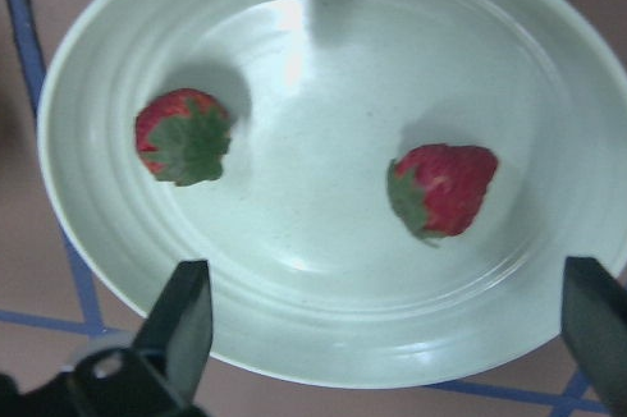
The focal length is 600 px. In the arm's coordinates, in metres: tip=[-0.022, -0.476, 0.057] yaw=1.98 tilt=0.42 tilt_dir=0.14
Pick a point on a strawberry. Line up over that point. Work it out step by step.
Strawberry: pixel (436, 184)
Going straight down, the gripper lands at: (397, 146)
Error right in the image ≈ 0.014 m
Error up in the image ≈ -0.003 m
Image right, in the arm's axes = (cos(yaw), sin(yaw)) = (cos(1.98), sin(1.98)) = (-0.398, 0.917)
Image up, in the arm's axes = (-sin(yaw), cos(yaw)) = (-0.917, -0.398)
Move = error right × image right + error up × image up = 0.014 × (-0.398, 0.917) + (-0.003) × (-0.917, -0.398) = (-0.003, 0.014) m
New position = tip + move = (-0.022, -0.476) + (-0.003, 0.014) = (-0.025, -0.462) m
Length of the move = √((-0.003)² + 0.014²) = 0.014 m
Lined up before moving (within 0.02 m)? 0.014 < 0.02, so yes
